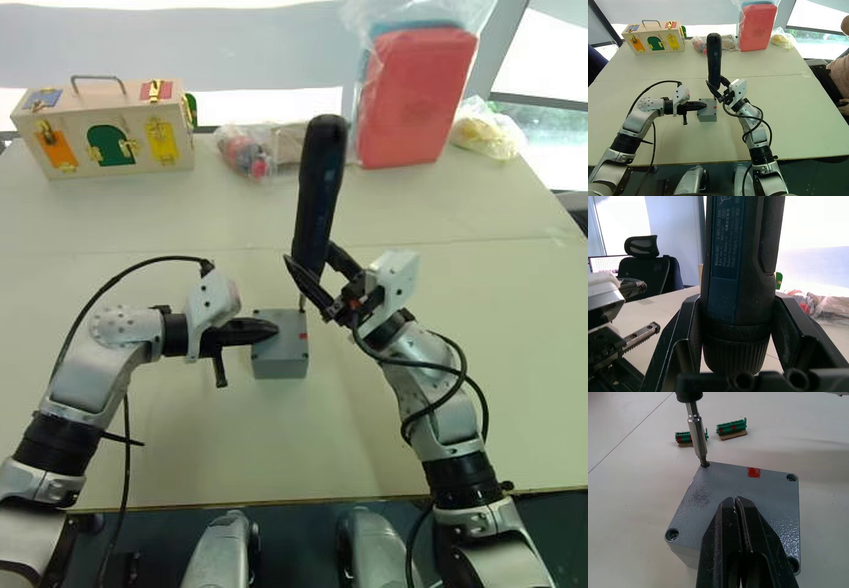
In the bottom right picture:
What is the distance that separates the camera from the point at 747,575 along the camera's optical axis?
0.203 ft

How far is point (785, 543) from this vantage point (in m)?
0.09

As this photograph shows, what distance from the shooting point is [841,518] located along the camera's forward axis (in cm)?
16.6

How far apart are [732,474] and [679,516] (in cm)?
5.2

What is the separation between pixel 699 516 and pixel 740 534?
4.2 centimetres

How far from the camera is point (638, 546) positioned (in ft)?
0.51

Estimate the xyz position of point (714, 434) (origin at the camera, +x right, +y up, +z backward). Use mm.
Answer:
(-7, 93, -273)

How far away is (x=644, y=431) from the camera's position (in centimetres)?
29.5

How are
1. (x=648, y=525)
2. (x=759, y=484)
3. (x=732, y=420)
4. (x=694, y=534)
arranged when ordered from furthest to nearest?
(x=732, y=420) → (x=648, y=525) → (x=759, y=484) → (x=694, y=534)

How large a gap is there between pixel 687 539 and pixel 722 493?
0.129 ft

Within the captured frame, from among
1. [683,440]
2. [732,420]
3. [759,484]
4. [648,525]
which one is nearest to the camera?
[759,484]

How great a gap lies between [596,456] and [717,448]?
18.7 cm

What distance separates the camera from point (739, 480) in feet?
0.40

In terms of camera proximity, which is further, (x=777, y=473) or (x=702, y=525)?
(x=777, y=473)

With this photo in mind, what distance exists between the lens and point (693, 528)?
0.10 meters

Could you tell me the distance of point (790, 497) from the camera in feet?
0.36

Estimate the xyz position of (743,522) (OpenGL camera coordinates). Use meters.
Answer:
(0.011, -0.015, -0.071)

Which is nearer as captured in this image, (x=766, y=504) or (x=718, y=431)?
(x=766, y=504)

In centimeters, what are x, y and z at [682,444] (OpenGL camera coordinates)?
(-5.5, 6.8, -24.9)

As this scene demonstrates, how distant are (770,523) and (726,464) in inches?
2.36

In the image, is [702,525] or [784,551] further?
[702,525]

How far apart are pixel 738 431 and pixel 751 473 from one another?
15.4 cm

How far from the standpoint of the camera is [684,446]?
251 mm
